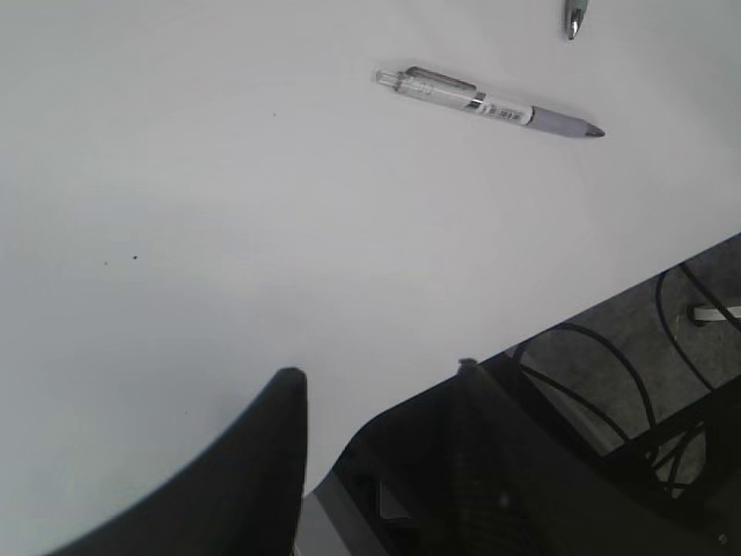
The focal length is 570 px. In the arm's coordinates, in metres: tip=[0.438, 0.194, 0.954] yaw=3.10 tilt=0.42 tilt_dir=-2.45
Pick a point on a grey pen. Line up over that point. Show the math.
Grey pen: pixel (577, 20)
Spot straight below the gripper: (262, 288)
Error right in the image: about 0.192 m
Error up in the image: about 0.157 m
Image right, in the arm's axes = (cos(yaw), sin(yaw)) = (cos(3.10), sin(3.10)) = (-0.999, 0.042)
Image up, in the arm's axes = (-sin(yaw), cos(yaw)) = (-0.042, -0.999)
Move = error right * image right + error up * image up = 0.192 * (-0.999, 0.042) + 0.157 * (-0.042, -0.999) = (-0.198, -0.149) m
Goal = tip + move = (0.438, 0.194) + (-0.198, -0.149) = (0.240, 0.045) m
Distance to move = sqrt((-0.198)^2 + (-0.149)^2) = 0.248 m
Lined up already (within 0.02 m)? 0.248 >= 0.02, so no
